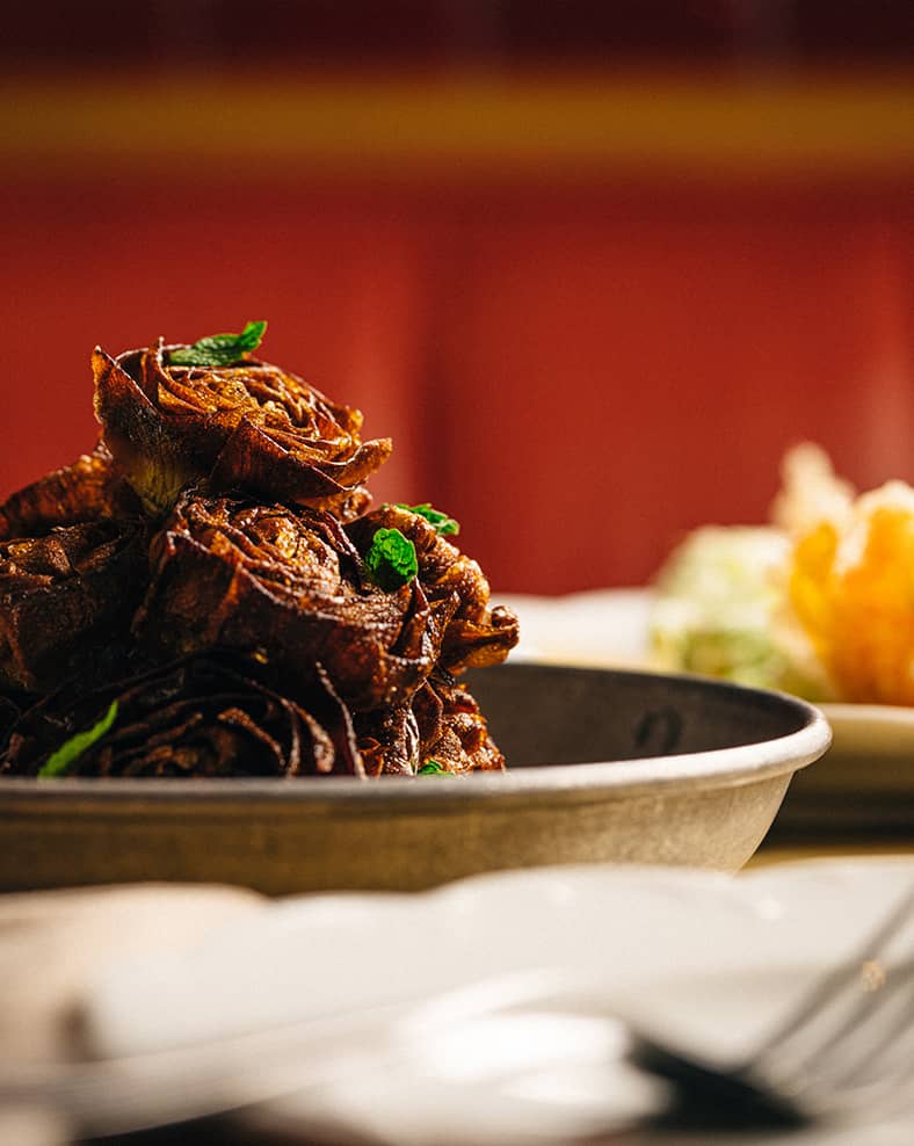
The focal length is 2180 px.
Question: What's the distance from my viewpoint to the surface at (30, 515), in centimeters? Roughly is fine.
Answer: approximately 57 cm

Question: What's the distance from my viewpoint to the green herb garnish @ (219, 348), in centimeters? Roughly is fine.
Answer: approximately 57 cm

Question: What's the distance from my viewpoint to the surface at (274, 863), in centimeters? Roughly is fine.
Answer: approximately 44 cm

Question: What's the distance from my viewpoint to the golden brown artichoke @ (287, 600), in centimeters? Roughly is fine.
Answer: approximately 49 cm

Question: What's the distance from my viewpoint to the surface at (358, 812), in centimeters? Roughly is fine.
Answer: approximately 44 cm

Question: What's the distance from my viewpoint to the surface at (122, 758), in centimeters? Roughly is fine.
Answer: approximately 48 cm

